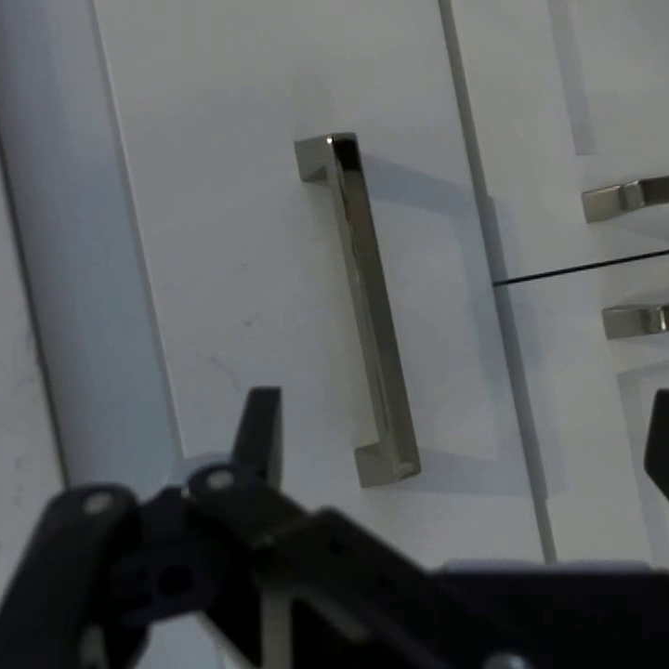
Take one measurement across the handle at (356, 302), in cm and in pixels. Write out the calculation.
Physical size ~ 13.9 cm
Endpoints: (324, 134), (392, 481)
Size in pixels = sqrt((392 - 324)**2 + (481 - 134)**2) = 354 px
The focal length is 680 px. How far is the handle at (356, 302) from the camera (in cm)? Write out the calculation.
Distance from the camera = focal length * physical size / size in pixels = 680 * 13.9 / 354 = 26.7 cm
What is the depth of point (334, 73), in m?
0.301
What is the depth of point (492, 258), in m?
0.329
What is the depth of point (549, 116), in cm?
34.6
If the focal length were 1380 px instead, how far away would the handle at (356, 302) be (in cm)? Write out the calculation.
Distance from the camera = focal length * physical size / size in pixels = 1380 * 13.9 / 354 = 54.2 cm
